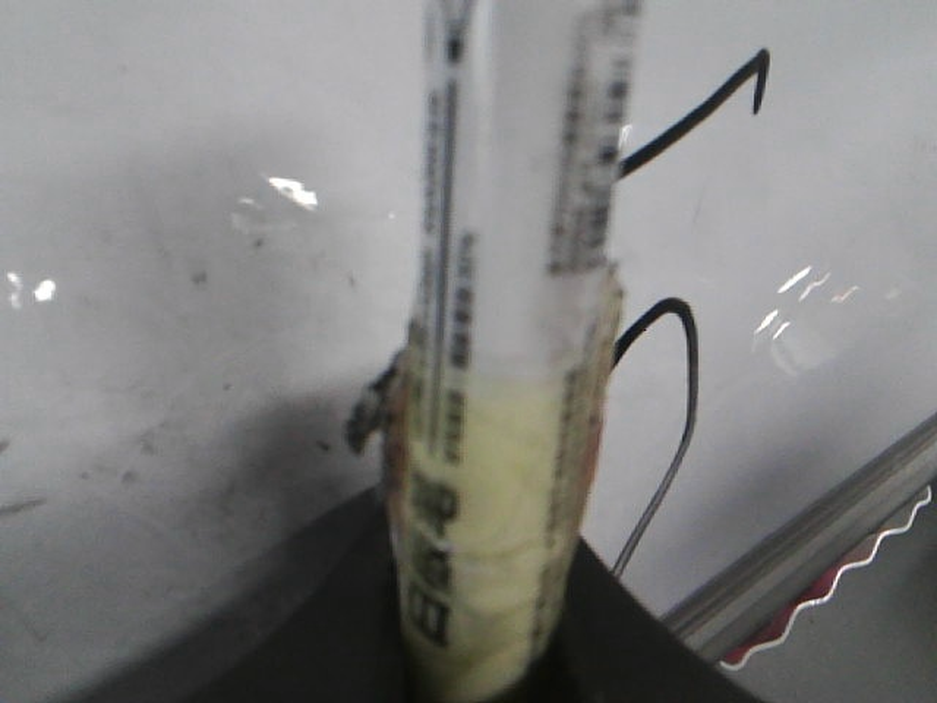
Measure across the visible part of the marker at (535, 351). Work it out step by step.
Physical size ≈ 1.7 cm
Endpoints: (409, 342), (609, 357)
Size in the image = √((609 - 409)² + (357 - 342)²) = 201 px
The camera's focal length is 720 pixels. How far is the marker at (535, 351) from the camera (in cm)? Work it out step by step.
Distance from the camera = focal length × physical size / size in the image = 720 × 1.7 / 201 = 6.1 cm
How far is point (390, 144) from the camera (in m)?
0.105
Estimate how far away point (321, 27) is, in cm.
9.7
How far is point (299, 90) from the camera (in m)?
0.097
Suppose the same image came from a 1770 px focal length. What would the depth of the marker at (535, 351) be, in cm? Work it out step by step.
Distance from the camera = focal length × physical size / size in the image = 1770 × 1.7 / 201 = 15.0 cm
